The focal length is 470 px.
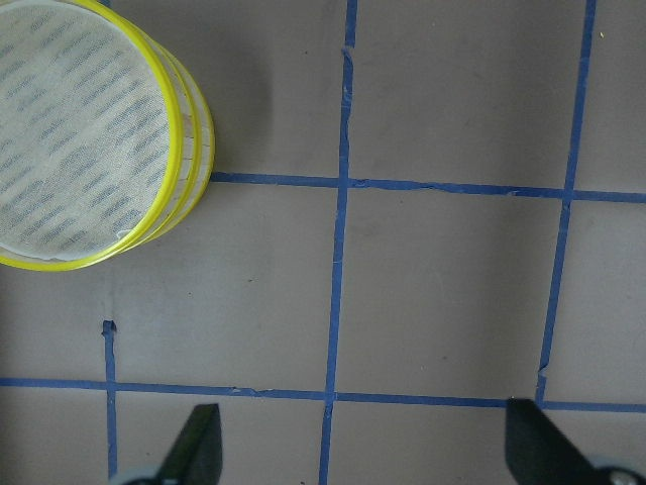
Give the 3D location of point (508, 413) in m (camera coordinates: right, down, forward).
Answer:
(0.056, 0.052, 0.143)

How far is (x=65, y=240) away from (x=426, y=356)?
38.1cm

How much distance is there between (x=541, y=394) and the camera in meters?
0.53

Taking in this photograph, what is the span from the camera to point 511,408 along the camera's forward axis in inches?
5.63

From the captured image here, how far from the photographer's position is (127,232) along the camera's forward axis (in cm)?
40.8

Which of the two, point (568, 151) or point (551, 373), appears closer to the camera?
point (568, 151)

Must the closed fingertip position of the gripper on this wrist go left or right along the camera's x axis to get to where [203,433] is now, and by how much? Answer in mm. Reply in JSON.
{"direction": "left", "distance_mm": 44}

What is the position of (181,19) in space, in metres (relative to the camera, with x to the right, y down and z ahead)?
(-0.142, -0.220, 0.464)

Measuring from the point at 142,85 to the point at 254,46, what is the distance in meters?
0.13

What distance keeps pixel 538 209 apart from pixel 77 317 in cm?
51.2

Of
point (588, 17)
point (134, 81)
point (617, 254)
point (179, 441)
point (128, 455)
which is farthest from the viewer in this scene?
point (128, 455)

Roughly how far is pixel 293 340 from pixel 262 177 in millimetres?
181

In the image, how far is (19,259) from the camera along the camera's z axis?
1.261 feet

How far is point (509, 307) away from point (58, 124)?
475mm

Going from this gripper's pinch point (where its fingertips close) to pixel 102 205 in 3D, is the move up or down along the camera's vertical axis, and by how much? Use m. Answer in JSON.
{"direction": "up", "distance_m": 0.090}

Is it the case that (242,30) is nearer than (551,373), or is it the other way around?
(242,30)

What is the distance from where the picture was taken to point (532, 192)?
1.620 ft

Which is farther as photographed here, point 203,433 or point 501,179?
point 501,179

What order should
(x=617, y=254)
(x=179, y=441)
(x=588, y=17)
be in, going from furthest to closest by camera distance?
(x=617, y=254) > (x=588, y=17) > (x=179, y=441)

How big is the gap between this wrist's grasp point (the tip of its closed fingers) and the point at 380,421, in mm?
406

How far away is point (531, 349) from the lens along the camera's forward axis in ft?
1.71

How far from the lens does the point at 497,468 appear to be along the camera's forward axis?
54.5 cm

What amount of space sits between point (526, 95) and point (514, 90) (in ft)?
0.04

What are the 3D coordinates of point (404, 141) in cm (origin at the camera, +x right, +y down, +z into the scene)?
(8.2, -10.4, 48.5)

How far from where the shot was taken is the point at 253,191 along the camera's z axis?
1.616 ft

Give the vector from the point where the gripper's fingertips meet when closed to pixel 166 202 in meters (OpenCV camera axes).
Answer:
(-0.140, -0.090, 0.218)

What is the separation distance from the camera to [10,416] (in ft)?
1.75
